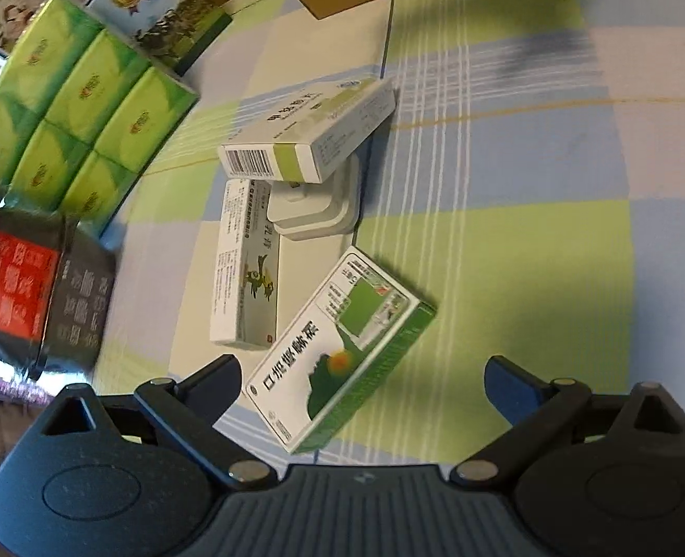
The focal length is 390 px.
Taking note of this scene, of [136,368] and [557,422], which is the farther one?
[136,368]

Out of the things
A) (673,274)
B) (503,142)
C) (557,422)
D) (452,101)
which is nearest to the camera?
(557,422)

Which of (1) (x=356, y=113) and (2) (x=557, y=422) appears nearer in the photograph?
(2) (x=557, y=422)

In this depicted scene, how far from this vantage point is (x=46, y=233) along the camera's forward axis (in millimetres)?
349

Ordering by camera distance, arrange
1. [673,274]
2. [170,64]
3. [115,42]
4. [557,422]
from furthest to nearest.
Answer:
[170,64] > [115,42] > [673,274] > [557,422]

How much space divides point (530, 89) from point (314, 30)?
259 millimetres

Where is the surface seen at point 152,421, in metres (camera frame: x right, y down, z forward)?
(-0.045, 0.034, 0.081)

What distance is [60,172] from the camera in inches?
15.39

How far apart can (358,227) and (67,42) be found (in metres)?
0.397

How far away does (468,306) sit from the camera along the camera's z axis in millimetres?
205

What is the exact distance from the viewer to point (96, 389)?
0.393m

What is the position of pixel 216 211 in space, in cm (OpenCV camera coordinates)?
(-11.8, -6.2, 34.8)

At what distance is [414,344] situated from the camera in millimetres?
216

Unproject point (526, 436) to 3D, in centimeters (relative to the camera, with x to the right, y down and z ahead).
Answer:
(3.7, 3.3, 6.9)

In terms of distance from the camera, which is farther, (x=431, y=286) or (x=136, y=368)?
(x=136, y=368)

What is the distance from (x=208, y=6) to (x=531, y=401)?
61.9cm

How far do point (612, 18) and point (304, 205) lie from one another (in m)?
0.273

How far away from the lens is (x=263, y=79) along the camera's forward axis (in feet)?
1.245

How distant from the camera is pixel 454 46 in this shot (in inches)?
10.25

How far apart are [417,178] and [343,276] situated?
85 millimetres

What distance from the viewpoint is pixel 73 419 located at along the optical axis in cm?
7.5

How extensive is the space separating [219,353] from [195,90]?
0.372 metres

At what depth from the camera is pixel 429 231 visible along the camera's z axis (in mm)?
231
